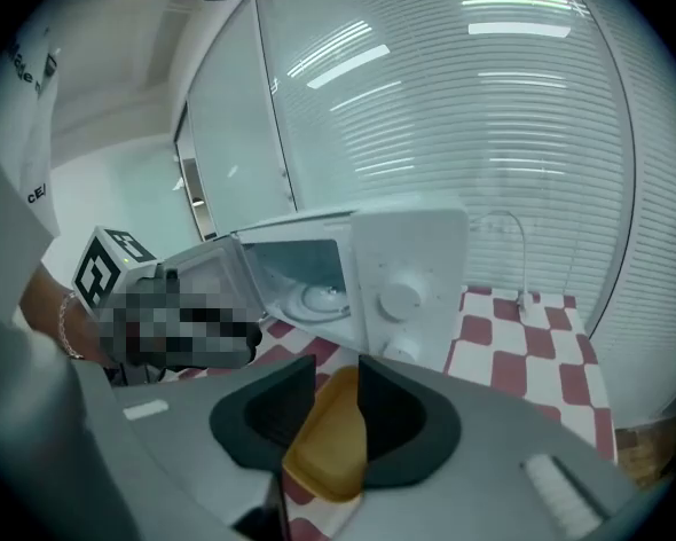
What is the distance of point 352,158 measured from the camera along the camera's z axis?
49.1 centimetres

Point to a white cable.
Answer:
(523, 284)

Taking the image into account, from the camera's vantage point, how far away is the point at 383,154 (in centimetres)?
43.6

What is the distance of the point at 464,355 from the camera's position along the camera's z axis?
0.260 m

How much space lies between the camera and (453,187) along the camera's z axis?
1.234ft

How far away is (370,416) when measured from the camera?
8.6cm

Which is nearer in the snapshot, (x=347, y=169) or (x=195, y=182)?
(x=347, y=169)

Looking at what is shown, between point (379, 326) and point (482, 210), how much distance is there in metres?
0.425

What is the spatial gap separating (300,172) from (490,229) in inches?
26.37

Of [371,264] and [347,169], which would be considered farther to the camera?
[347,169]

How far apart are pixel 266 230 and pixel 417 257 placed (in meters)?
0.267

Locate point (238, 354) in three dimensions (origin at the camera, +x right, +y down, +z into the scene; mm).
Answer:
(-82, 69, 124)

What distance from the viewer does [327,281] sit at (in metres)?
0.534

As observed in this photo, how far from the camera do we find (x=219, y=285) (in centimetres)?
37.7

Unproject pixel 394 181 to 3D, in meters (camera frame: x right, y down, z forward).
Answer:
(0.163, -0.257, 0.455)

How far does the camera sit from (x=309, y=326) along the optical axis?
1.207 feet

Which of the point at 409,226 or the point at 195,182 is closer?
the point at 409,226

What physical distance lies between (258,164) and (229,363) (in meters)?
0.925
